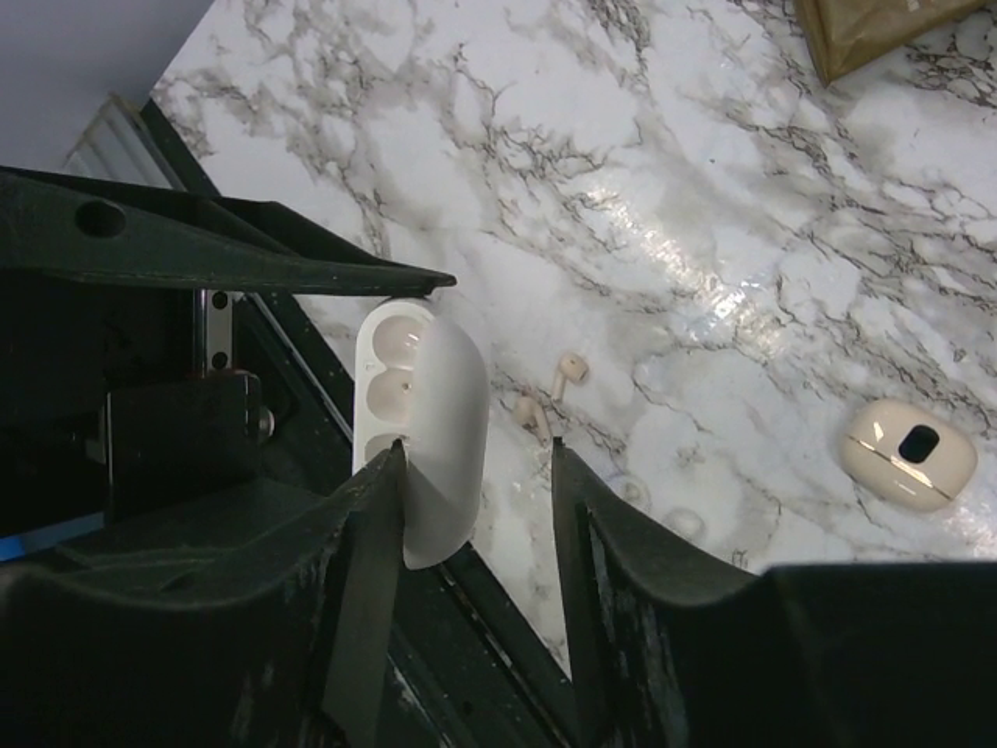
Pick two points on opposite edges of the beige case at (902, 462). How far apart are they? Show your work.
Physical span ≈ 4.5 cm
Opposite edges: (881, 496), (932, 416)
Apparent span = √((932 - 881)² + (496 - 416)²) = 95 px
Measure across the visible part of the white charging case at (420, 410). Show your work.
Physical span ≈ 6.6 cm
Opposite edges: (414, 568), (425, 306)
Apparent span = √((425 - 414)² + (568 - 306)²) = 262 px
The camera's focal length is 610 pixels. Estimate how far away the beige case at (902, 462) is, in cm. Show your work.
Depth = focal length × physical span / apparent span = 610 × 4.5 / 95 = 28.9 cm
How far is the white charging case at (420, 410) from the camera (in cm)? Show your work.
Depth = focal length × physical span / apparent span = 610 × 6.6 / 262 = 15.4 cm
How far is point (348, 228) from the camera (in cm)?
46.0
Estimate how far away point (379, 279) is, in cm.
15.2
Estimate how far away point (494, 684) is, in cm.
38.2
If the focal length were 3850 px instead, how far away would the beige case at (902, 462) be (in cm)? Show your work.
Depth = focal length × physical span / apparent span = 3850 × 4.5 / 95 = 182.4 cm
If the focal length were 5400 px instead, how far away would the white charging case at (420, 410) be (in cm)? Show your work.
Depth = focal length × physical span / apparent span = 5400 × 6.6 / 262 = 136.0 cm
